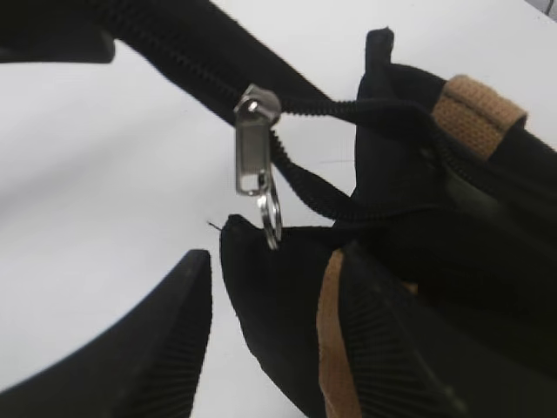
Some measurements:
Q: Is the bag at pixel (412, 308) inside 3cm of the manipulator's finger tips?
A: No.
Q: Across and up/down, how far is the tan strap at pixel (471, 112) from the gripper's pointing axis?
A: Right: 7.3cm, up: 3.5cm.
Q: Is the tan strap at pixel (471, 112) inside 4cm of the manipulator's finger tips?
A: No.
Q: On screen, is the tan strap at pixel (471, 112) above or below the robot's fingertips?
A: Above.
